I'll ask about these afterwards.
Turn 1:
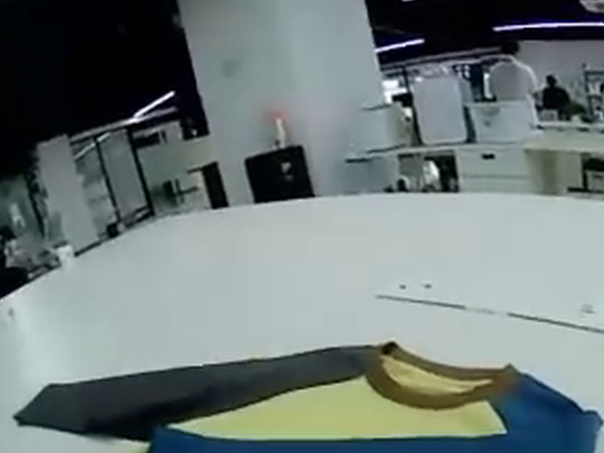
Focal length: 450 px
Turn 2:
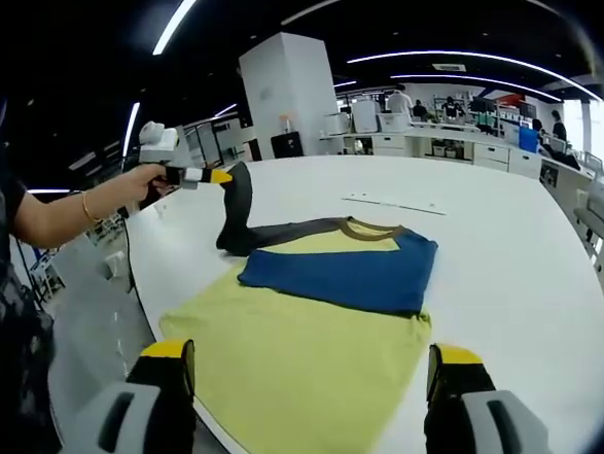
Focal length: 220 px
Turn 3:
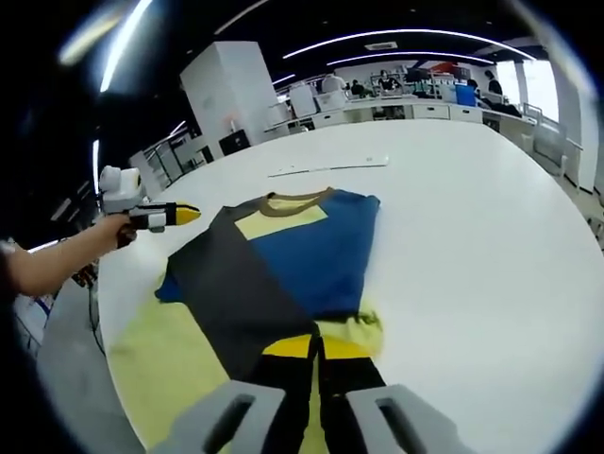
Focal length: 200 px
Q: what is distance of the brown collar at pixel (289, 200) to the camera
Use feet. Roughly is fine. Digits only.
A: 1
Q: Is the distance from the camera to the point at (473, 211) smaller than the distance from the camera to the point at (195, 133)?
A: Yes.
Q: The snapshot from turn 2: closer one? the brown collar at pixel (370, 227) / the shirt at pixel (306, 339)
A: shirt
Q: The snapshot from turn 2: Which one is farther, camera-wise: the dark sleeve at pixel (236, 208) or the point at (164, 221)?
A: point at (164, 221)
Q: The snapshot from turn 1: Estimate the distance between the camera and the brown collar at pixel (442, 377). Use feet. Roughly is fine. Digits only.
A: 1
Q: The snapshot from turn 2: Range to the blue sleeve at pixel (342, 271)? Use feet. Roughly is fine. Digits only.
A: 1
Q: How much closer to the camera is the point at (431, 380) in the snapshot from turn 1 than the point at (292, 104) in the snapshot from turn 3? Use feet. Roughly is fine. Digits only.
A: 5
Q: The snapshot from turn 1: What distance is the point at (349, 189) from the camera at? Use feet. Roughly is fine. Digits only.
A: 10
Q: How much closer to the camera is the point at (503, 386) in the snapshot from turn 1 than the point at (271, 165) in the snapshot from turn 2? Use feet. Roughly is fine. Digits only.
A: 4
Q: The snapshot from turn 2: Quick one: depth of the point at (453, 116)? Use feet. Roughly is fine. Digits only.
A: 13
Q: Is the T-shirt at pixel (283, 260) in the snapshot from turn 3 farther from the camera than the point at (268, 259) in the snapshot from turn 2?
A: No.
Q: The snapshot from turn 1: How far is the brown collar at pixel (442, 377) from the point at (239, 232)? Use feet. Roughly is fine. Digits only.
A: 3
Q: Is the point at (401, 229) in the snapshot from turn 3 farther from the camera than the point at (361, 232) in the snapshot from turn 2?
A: No.
